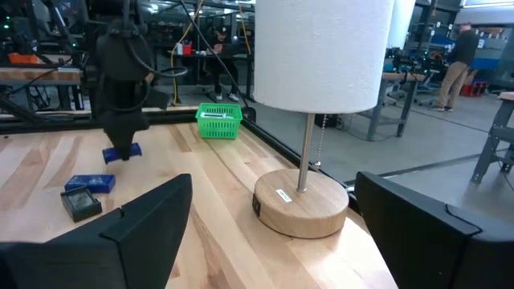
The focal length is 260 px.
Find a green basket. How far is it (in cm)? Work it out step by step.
Position in the image: (217, 128)
Opposite edges: (197, 120), (239, 122)
Size in the image = sqrt((239 - 197)^2 + (122 - 120)^2) = 42 px
Real size ≈ 10.1 cm
Depth = focal length * real size / size in the image = 260 * 10.1 / 42 = 62.5 cm
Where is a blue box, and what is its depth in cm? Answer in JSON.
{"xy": [100, 183], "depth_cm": 40.0}
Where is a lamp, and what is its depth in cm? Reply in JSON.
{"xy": [322, 39], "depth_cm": 25.1}
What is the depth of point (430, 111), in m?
4.963
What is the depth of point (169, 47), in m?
4.215
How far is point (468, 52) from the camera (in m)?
4.089
